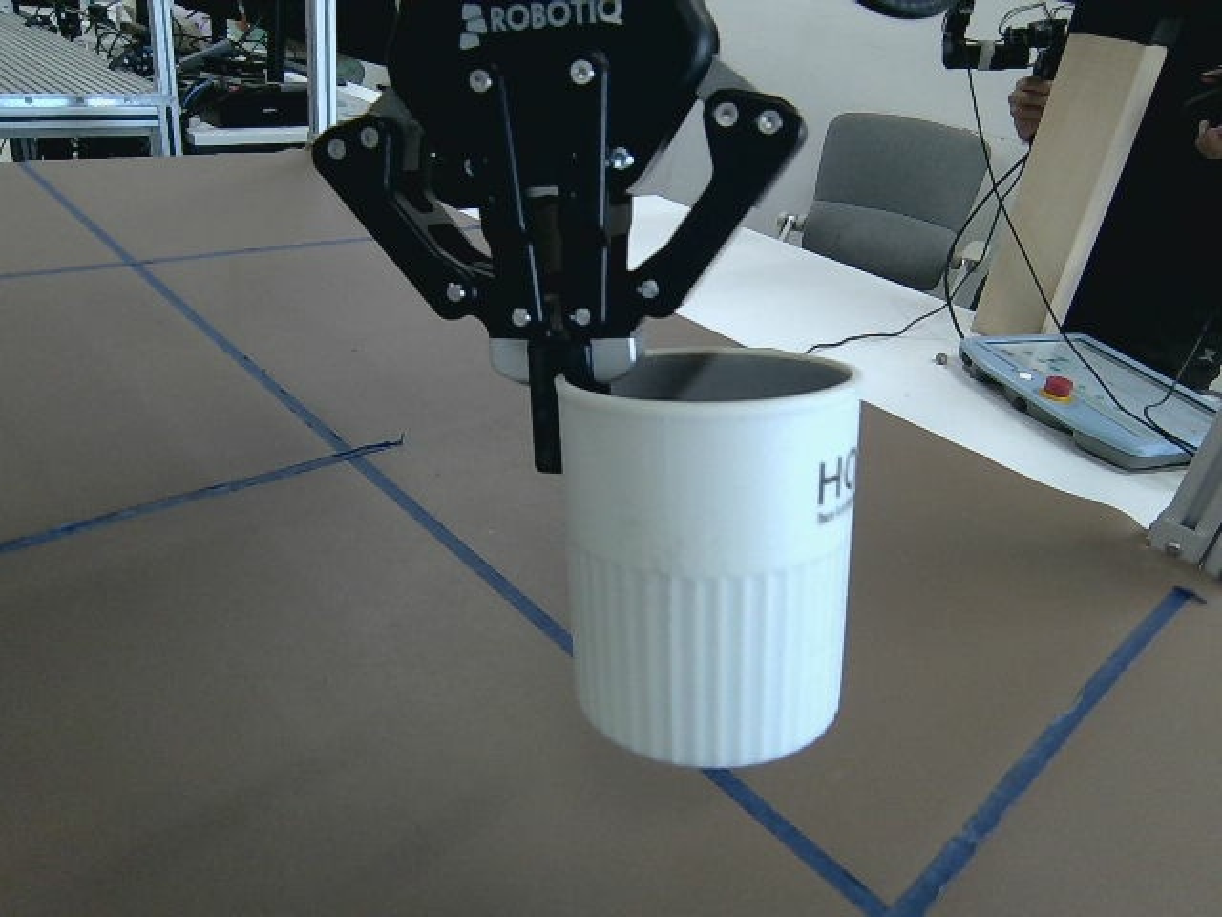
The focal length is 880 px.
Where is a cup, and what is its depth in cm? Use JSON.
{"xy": [711, 472], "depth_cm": 20.8}
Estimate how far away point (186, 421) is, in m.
0.575
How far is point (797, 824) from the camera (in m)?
0.358
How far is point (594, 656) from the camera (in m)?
0.240
